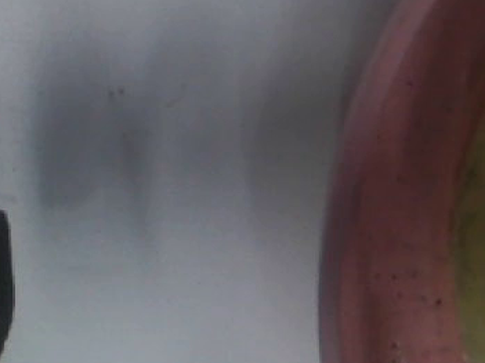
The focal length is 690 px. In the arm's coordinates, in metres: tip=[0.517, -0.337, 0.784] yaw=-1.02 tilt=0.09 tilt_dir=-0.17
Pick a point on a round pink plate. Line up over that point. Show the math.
Round pink plate: at (394, 192)
Spot straight below the gripper: (248, 214)
Error right in the picture ~ 0.025 m
Error up in the picture ~ 0.009 m
Picture right, in the arm's axes = (cos(yaw), sin(yaw)) = (cos(-1.02), sin(-1.02)) = (0.523, -0.852)
Picture up, in the arm's axes = (-sin(yaw), cos(yaw)) = (0.852, 0.523)
Move = error right * picture right + error up * picture up = 0.025 * (0.523, -0.852) + 0.009 * (0.852, 0.523) = (0.021, -0.017) m
New position = tip + move = (0.517, -0.337) + (0.021, -0.017) = (0.538, -0.354) m
Length of the move = sqrt(0.021**2 + (-0.017)**2) = 0.027 m
Lined up already (within 0.02 m)? 0.027 >= 0.02, so no
